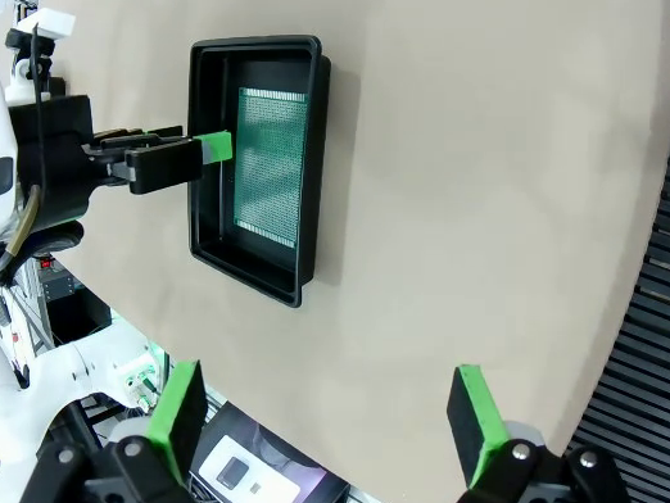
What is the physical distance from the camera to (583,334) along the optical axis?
0.778 feet

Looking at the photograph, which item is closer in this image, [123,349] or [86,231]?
[86,231]

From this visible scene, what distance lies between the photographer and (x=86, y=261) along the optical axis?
0.67 metres

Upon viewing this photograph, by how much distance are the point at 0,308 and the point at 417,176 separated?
2.43m

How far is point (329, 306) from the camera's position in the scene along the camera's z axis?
35.9 centimetres

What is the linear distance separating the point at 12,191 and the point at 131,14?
33.9 cm

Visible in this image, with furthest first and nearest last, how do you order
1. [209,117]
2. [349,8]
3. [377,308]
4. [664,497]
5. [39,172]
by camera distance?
[209,117]
[377,308]
[349,8]
[39,172]
[664,497]

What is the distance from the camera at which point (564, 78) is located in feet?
0.70

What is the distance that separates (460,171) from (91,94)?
1.713 ft

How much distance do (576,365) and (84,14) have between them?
0.71m

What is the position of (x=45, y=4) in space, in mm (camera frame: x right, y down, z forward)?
(-520, -447, 628)

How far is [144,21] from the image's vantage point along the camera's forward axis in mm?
436

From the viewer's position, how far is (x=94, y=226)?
0.62 meters

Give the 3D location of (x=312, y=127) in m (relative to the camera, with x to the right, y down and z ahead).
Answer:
(-0.014, -0.081, 0.294)

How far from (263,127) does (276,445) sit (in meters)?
0.49

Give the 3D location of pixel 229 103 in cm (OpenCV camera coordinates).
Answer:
(-9.0, -12.7, 37.3)

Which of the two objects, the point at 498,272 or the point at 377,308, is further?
the point at 377,308

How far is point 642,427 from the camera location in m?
0.20

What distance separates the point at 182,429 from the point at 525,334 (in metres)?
0.22

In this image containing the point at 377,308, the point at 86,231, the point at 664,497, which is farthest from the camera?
the point at 86,231

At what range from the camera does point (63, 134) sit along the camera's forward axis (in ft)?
0.86

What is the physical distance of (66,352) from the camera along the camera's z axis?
778 mm

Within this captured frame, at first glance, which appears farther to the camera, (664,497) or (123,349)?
(123,349)
